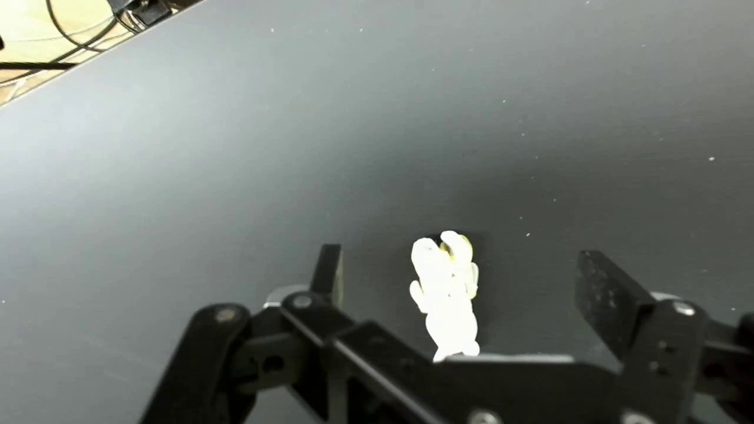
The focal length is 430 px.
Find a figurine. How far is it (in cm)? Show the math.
Pixel: (443, 289)
Opposite edges: (412, 296), (475, 295)
Size in the image = √((475 - 412)² + (296 - 295)²) = 63 px
Physical size ≈ 4.4 cm
Depth = focal length · physical size / size in the image = 430 · 4.4 / 63 = 30.0 cm
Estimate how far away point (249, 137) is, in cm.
28.2
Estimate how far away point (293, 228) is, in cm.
30.0
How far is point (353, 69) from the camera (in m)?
0.266
